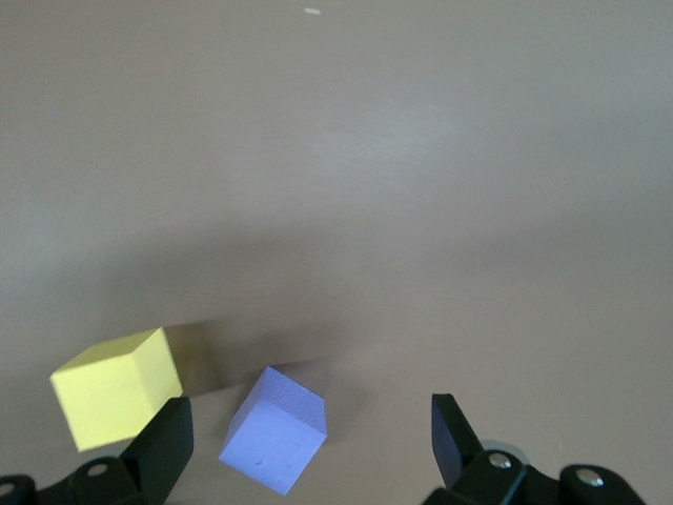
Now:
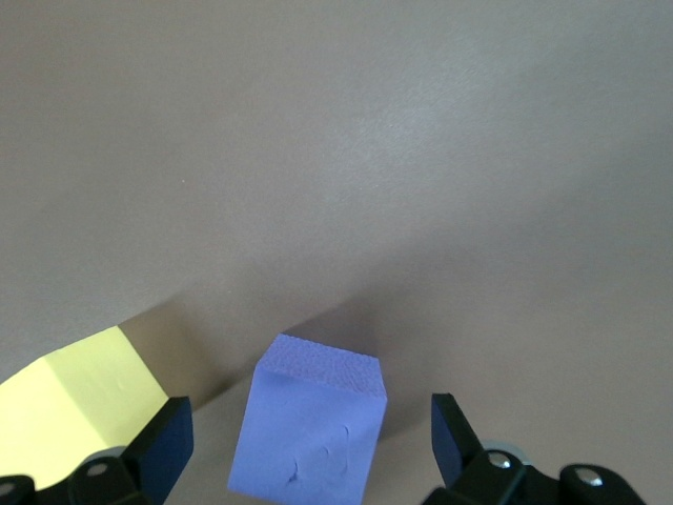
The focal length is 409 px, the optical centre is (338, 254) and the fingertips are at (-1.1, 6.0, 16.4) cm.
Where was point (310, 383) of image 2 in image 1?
[285, 414]
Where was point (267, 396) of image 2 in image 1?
[253, 412]
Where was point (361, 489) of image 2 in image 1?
[294, 480]
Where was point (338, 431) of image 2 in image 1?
[292, 445]
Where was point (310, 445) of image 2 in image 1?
[274, 448]
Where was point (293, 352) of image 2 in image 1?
[275, 386]
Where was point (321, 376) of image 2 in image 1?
[290, 409]
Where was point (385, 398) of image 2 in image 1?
[325, 434]
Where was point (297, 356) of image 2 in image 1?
[276, 389]
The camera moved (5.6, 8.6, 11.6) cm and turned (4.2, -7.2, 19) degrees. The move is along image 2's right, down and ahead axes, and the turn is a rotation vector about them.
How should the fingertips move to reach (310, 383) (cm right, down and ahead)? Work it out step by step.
Match in image 1: (285, 414)
Lens distortion: small
Corrected for the turn = (285, 414) rotated by (-4.2, 7.2, -19) degrees = (397, 450)
Disparity in x = 397 - 310 = 87 px
Pixels from centre = 397 - 338 = 59 px
Depth = (focal length · move right - pixels from centre · move ahead) / disparity = (409 · 5.6 - 59 · 11.6) / 87 = (2290.4 - 684.4) / 87 = 1606 / 87 = 18.5 cm
Right of the camera = (x - centre x) · depth / focal length = (310 - 338) · 18.5 / 409 = -1.3 cm
Down from the camera = (y - centre y) · depth / focal length = (383 - 254) · 18.5 / 409 = 5.8 cm
Offset = (right, down, depth) - fingertips = (-1.3, 5.8, 18.5) - (-1.1, 6.0, 16.4) = (-0.2, -0.2, 2.1) cm
Would the fingertips close on that exact spot? no
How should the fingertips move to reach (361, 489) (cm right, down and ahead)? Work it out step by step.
Match in image 1: (294, 480)
Lens distortion: small
Corrected for the turn = (294, 480) rotated by (-4.2, 7.2, -19) degrees = (429, 515)
Disparity in x = 429 - 361 = 68 px
Pixels from centre = 429 - 338 = 91 px
Depth = (focal length · move right - pixels from centre · move ahead) / disparity = (409 · 5.6 - 91 · 11.6) / 68 = (2290.4 - 1055.6) / 68 = 1234.8 / 68 = 18.2 cm
Right of the camera = (x - centre x) · depth / focal length = (361 - 338) · 18.2 / 409 = 1.0 cm
Down from the camera = (y - centre y) · depth / focal length = (489 - 254) · 18.2 / 409 = 10.5 cm
Offset = (right, down, depth) - fingertips = (1.0, 10.5, 18.2) - (-1.1, 6.0, 16.4) = (2.1, 4.5, 1.8) cm
Would the fingertips close on that exact spot? no
